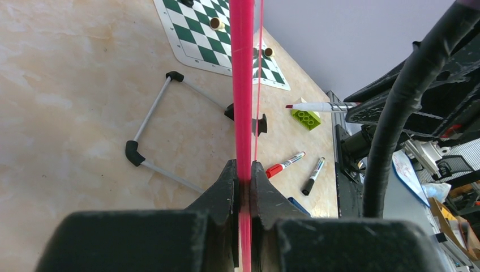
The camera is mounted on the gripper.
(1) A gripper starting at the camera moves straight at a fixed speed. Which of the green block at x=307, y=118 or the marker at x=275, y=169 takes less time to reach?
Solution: The marker.
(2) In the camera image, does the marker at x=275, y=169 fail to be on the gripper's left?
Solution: Yes.
